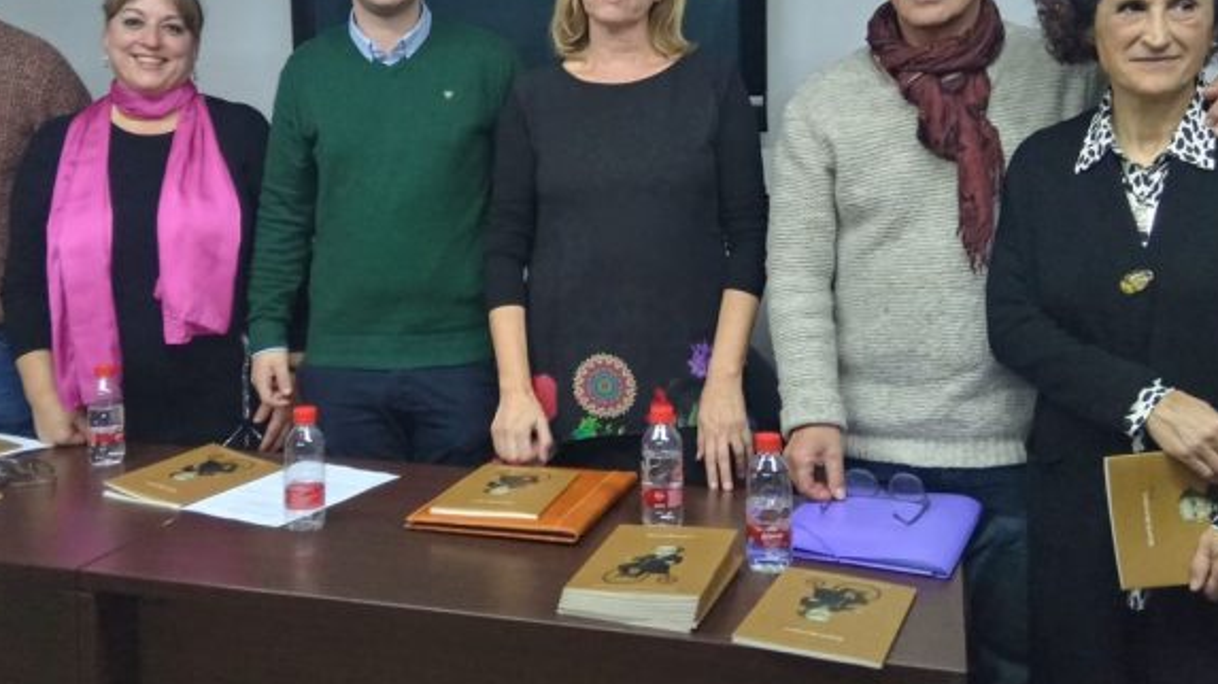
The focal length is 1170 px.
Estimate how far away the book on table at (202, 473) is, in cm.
186.3
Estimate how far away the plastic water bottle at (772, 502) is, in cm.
150.4
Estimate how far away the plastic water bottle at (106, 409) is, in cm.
203.1
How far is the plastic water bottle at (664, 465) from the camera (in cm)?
164.5
